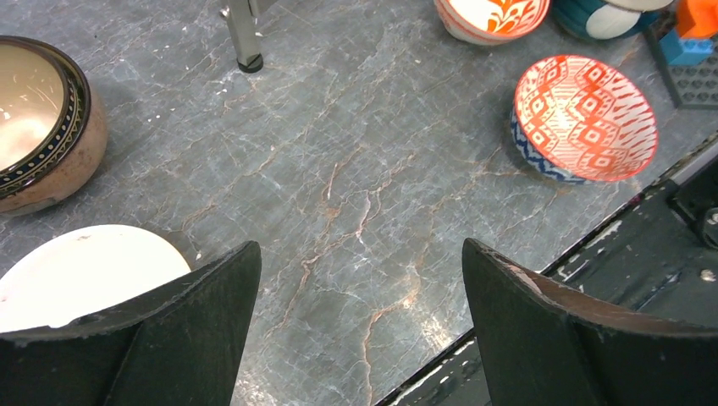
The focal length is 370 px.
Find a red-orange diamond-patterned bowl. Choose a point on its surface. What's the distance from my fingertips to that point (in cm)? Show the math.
Where the fingertips would meet: at (360, 249), depth ≈ 14.9 cm
Red-orange diamond-patterned bowl: at (584, 112), depth ≈ 33.4 cm
Forward = object depth − fingertip depth = 33.4 − 14.9 = 18.5 cm
Right of the fingertips ≈ 20.4 cm
Down from the fingertips ≈ -10.3 cm
Total distance = √(forward² + right² + down²) = √(18.5² + 20.4² + (-10.3)²) = 29.4 cm
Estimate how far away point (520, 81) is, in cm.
29.4
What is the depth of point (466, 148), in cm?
33.2
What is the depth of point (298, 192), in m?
0.302
